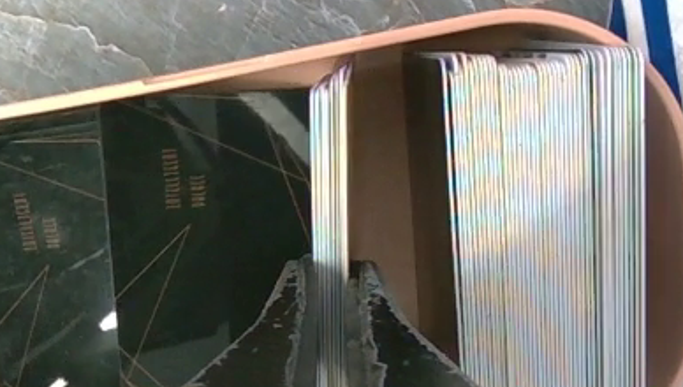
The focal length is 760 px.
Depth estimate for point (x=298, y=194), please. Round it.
19 cm
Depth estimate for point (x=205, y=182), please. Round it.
19 cm
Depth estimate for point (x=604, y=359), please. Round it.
15 cm
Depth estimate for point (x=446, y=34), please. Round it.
15 cm
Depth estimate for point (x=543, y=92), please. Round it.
14 cm
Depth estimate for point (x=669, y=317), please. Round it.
16 cm
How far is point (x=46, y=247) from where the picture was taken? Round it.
19 cm
